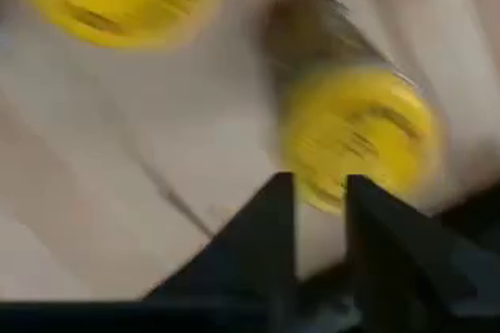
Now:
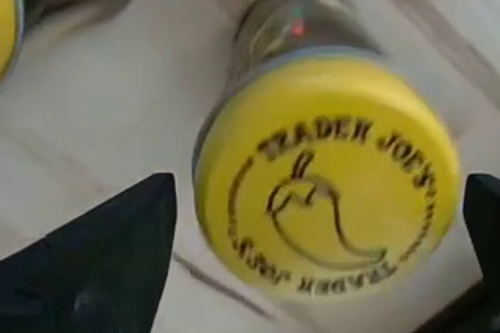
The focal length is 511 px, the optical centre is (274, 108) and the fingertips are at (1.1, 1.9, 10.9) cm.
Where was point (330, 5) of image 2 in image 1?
[351, 22]
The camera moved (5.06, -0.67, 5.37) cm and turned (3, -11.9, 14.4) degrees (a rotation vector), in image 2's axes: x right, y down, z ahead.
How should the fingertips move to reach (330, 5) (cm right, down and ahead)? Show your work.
Match in image 1: (351, 22)
Lens distortion: small
Corrected for the turn = (351, 22) rotated by (-3, 11.9, -14.4) degrees = (440, 15)
Disparity in x = 440 - 330 = 110 px
Pixels from centre = 440 - 274 = 166 px
Depth = (focal length * move right - pixels from centre * move ahead) / disparity = (511 * 5.06 - 166 * 5.37) / 110 = (2585.66 - 891.42) / 110 = 1694.24 / 110 = 15.4 cm
Right of the camera = (x - centre x) * depth / focal length = (330 - 274) * 15.4 / 511 = 1.7 cm
Down from the camera = (y - centre y) * depth / focal length = (5 - 108) * 15.4 / 511 = -3.1 cm
Offset = (right, down, depth) - fingertips = (1.7, -3.1, 15.4) - (1.1, 1.9, 10.9) = (0.6, -5.0, 4.5) cm
Between the fingers? no
